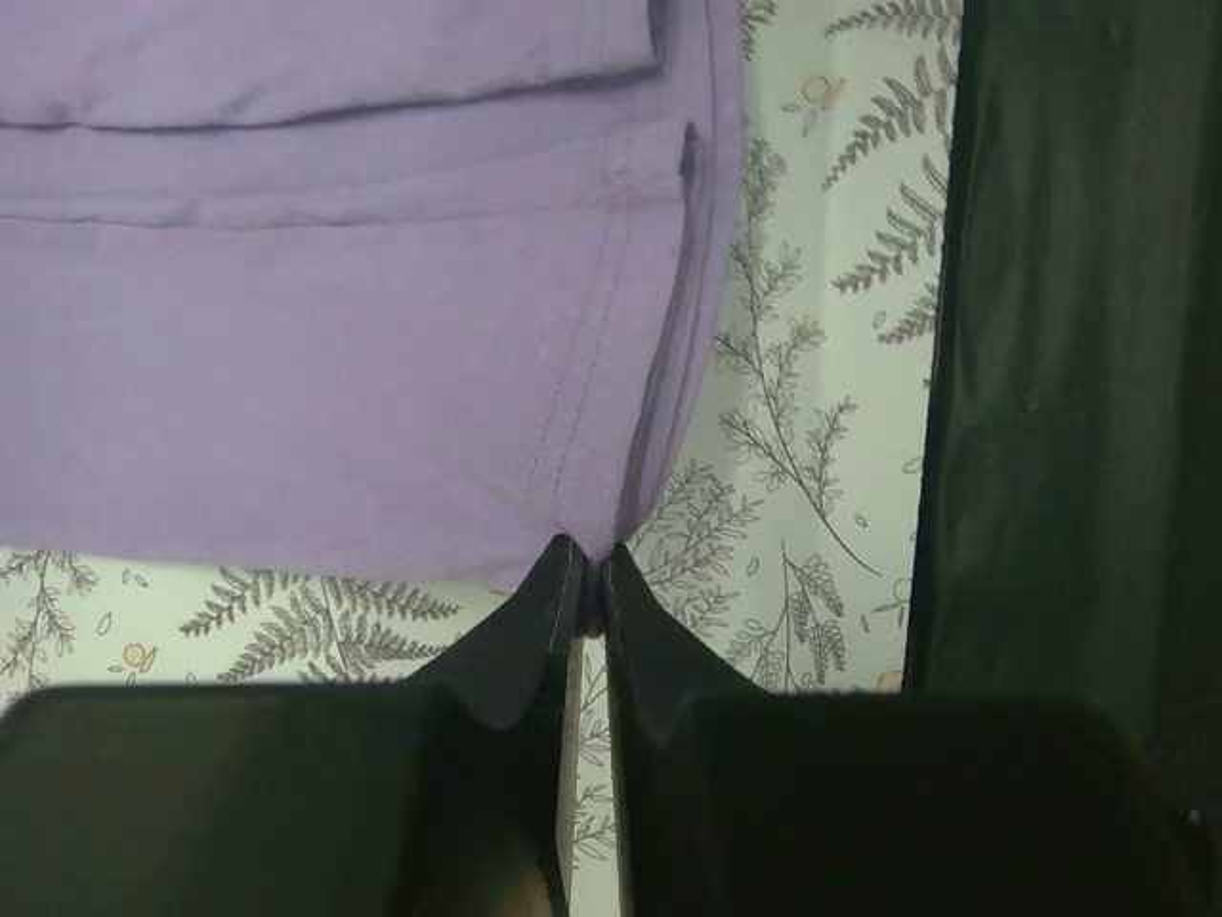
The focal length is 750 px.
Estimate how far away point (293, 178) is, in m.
0.227
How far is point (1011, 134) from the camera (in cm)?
20.7
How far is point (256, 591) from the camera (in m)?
0.237
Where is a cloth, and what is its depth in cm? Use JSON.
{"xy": [388, 342], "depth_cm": 22.1}
